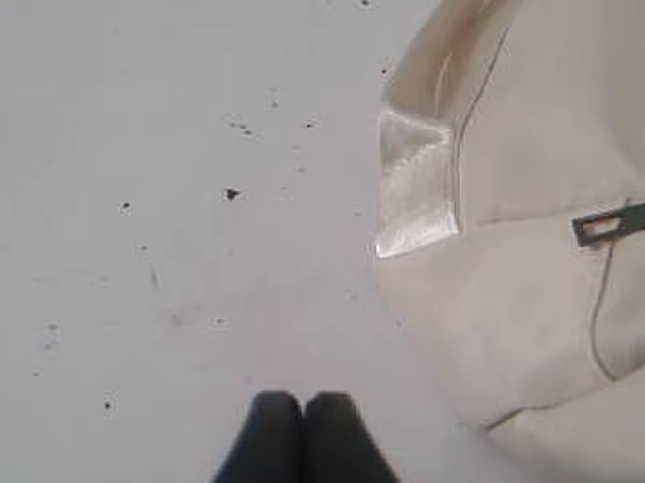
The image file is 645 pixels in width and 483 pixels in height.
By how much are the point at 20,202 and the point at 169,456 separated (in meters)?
0.101

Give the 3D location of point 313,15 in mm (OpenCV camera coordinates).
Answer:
(-3, -84, 331)

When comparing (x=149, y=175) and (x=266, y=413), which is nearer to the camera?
(x=266, y=413)

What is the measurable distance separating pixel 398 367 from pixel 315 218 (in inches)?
2.24

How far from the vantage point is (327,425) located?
4.12 inches

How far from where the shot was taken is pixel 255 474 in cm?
9.3

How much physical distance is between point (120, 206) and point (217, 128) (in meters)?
0.043

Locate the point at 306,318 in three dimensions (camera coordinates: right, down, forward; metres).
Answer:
(-0.005, 0.021, 0.248)

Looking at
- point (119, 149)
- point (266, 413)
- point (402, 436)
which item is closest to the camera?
point (266, 413)

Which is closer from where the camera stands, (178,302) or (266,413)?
(266,413)

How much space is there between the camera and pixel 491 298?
218mm

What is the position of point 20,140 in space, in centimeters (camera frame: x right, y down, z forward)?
(-10.0, -3.3, 29.3)

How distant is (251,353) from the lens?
242 millimetres

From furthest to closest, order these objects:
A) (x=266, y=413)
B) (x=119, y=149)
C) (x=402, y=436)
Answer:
(x=119, y=149)
(x=402, y=436)
(x=266, y=413)

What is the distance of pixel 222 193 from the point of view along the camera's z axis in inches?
10.89

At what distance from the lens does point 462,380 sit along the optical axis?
0.726ft

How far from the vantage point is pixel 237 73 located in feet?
1.017

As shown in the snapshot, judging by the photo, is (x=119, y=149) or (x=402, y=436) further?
(x=119, y=149)

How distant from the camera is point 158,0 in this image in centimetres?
33.6

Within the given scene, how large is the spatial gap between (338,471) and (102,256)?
0.599ft

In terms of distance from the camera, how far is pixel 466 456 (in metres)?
0.221

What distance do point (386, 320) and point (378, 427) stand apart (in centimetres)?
3.1

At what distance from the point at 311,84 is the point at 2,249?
116 mm
